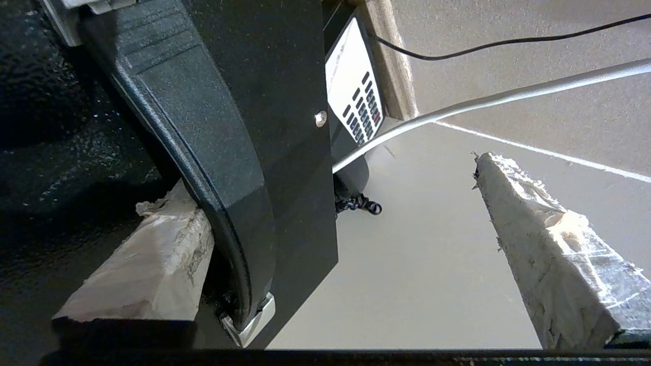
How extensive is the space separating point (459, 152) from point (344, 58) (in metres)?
0.224

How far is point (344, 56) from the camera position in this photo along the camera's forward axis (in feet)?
1.035

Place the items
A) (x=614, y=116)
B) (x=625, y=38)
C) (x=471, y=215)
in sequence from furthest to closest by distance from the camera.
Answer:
(x=471, y=215)
(x=614, y=116)
(x=625, y=38)

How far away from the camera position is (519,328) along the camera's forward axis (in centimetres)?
35.3

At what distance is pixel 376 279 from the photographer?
0.425 meters

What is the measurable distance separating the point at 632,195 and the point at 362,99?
1.035ft

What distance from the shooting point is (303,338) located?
432 millimetres

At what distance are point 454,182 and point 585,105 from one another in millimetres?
161

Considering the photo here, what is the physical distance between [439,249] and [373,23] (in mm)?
278

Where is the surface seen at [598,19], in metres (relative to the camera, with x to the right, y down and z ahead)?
(0.202, -0.124, 0.240)

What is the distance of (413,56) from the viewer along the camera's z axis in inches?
15.50

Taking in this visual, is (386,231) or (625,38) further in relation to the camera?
(386,231)

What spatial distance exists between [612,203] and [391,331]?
28.8 cm

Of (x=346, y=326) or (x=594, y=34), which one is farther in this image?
(x=346, y=326)

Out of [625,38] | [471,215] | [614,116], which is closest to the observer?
[625,38]

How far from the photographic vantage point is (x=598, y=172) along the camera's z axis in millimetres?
377

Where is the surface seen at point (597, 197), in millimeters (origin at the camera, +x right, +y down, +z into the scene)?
(308, 12, 369)

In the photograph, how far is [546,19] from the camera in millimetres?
261

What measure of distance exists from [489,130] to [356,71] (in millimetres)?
213

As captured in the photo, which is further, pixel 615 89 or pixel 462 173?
pixel 462 173

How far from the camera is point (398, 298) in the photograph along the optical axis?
407 millimetres

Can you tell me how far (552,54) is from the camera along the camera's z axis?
0.287 m

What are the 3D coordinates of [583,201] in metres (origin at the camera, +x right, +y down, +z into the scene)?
(0.295, 0.017, 0.373)
